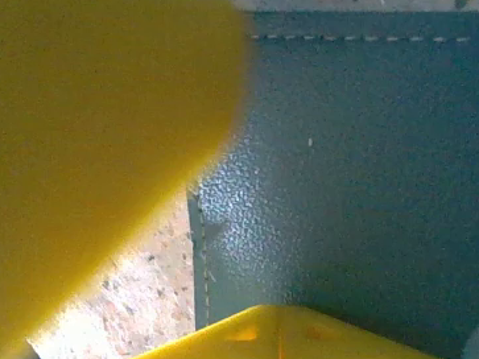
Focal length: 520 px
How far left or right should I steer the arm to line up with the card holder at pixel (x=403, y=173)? Right: 2.0 centimetres
